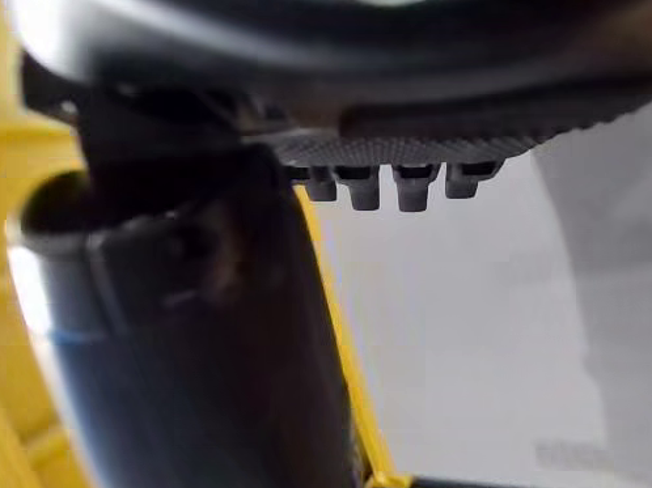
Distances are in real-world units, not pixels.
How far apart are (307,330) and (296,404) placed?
1.3 centimetres

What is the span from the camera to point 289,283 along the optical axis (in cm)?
6.5

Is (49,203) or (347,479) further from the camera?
(347,479)

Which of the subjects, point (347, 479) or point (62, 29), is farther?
point (347, 479)

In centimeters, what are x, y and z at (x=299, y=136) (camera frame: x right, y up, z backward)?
(-0.4, 1.7, -6.5)

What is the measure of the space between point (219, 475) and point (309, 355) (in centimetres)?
2.3

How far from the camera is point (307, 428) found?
72 mm

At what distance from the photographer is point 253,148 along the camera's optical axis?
63 millimetres

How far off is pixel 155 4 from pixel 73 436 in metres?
0.064

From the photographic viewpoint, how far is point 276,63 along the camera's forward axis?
0.054 metres

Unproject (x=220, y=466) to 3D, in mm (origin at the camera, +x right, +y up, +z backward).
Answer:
(-16, -34, -62)

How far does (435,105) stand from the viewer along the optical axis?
6.0 cm

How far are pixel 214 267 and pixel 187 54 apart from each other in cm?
2.9

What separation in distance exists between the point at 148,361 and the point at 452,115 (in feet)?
0.185

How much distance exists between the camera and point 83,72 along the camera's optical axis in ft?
0.191

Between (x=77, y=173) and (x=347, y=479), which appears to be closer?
(x=77, y=173)

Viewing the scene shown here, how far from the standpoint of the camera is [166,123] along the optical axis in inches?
2.30

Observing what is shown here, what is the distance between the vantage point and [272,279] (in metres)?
0.061

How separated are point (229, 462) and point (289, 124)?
0.053 meters

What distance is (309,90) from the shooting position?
0.057 metres

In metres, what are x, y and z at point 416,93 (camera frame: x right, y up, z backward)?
(0.013, 0.022, -0.058)
